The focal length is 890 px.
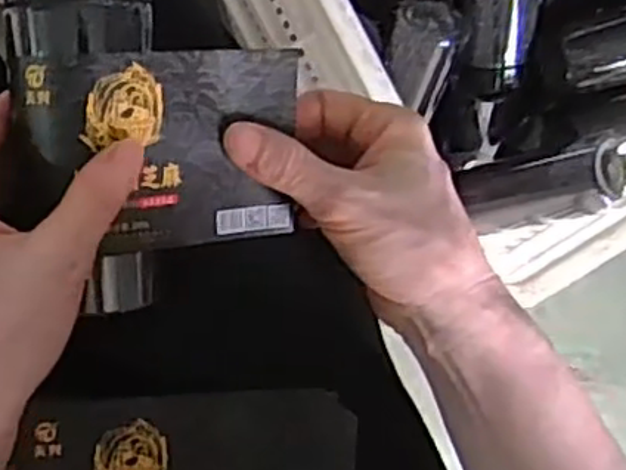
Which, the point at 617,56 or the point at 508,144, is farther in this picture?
the point at 508,144

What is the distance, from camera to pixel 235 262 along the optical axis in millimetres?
591

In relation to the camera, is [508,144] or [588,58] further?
[508,144]

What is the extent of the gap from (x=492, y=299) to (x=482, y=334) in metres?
0.016

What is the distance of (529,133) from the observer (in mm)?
864

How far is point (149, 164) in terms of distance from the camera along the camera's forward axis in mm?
382

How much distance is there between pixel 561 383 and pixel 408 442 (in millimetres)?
98

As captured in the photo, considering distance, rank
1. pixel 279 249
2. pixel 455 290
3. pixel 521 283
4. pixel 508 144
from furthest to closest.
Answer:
1. pixel 508 144
2. pixel 521 283
3. pixel 279 249
4. pixel 455 290

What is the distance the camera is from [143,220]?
1.255 feet

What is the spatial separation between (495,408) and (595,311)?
0.846 meters

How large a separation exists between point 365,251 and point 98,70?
5.41 inches

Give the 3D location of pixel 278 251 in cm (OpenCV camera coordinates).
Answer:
(-2.4, 1.1, 58.9)

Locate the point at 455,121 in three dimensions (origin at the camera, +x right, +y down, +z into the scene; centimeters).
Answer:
(13.4, -10.9, 90.7)

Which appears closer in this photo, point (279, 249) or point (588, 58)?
point (279, 249)

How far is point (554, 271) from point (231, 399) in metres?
0.368

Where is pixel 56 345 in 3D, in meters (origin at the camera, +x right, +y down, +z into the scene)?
(-0.100, 0.043, 0.337)

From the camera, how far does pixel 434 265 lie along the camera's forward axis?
385 millimetres

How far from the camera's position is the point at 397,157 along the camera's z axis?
40.6 cm

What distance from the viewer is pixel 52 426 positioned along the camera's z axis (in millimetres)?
403

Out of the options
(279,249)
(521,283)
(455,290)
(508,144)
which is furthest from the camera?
(508,144)

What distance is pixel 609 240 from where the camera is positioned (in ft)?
2.383

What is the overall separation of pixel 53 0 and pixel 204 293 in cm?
26.7

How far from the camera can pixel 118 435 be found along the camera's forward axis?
0.412 metres
